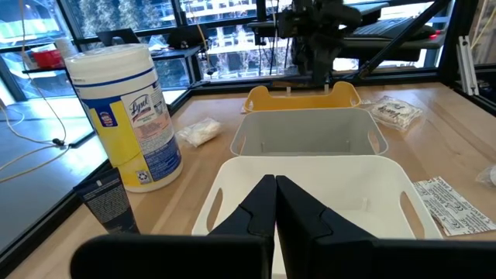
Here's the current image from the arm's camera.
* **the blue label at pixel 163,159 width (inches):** 2.3
